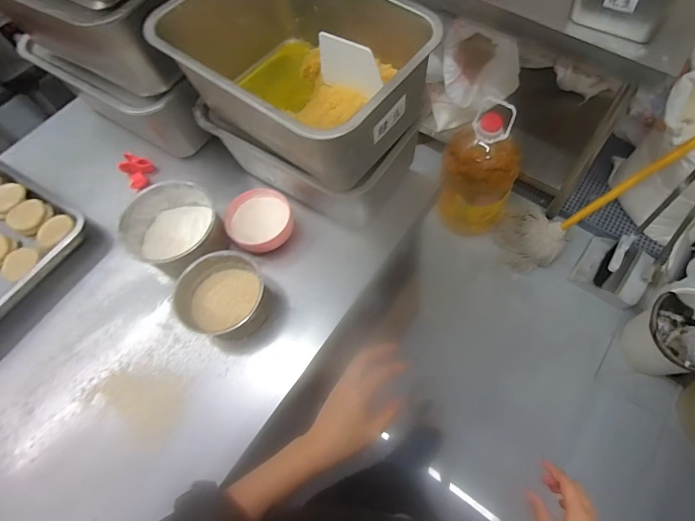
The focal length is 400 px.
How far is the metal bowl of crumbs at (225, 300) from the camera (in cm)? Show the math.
Opposite edges: (171, 298), (267, 298)
Physical size ≈ 15.1 cm
Size in pixels = 267 - 171 = 96 px
Distance = focal length * physical size / size in pixels = 400 * 15.1 / 96 = 62.9 cm
